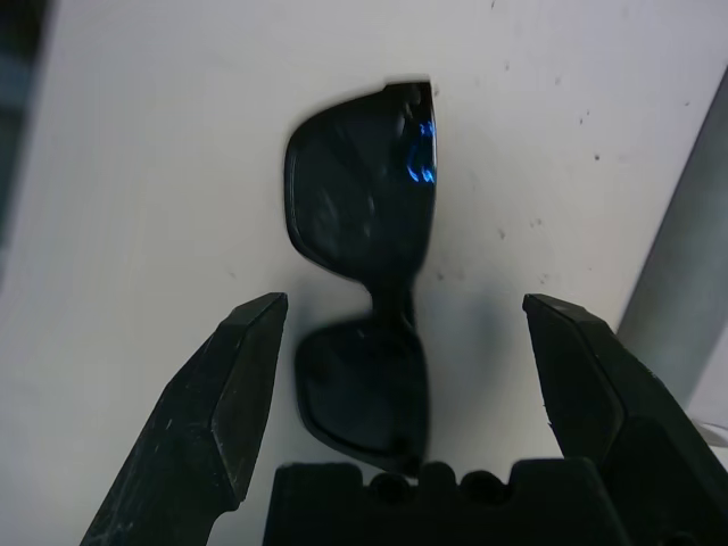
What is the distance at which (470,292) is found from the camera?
17.0 cm

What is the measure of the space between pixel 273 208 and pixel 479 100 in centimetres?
7.9

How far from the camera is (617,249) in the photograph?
6.78 inches

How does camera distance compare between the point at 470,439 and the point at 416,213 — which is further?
the point at 470,439

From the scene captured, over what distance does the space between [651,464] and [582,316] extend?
35mm

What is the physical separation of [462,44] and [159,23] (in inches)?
3.77

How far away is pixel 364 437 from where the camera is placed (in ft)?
0.56

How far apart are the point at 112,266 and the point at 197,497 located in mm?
106

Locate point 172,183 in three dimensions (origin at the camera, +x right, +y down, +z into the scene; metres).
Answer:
(-0.064, -0.029, 0.147)

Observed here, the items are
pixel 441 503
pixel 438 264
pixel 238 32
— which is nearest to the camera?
pixel 441 503

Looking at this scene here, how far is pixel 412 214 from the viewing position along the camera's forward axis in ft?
0.47

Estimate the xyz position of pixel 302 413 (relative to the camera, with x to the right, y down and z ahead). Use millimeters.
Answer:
(-24, 54, 170)

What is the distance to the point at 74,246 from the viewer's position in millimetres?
148

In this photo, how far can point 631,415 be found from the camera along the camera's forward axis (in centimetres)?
7.4

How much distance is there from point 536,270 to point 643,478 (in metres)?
0.11

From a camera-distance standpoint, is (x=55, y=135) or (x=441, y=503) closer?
(x=441, y=503)

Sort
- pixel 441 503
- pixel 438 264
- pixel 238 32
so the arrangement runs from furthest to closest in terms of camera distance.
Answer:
pixel 438 264 → pixel 238 32 → pixel 441 503

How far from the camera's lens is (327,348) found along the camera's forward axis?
0.16 metres

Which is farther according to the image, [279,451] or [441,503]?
[279,451]

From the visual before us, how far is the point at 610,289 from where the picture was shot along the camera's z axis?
0.579 feet

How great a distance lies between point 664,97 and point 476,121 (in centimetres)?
7.0

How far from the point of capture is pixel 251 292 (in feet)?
0.53

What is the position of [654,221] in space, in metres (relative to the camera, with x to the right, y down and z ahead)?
(0.112, -0.019, 0.170)
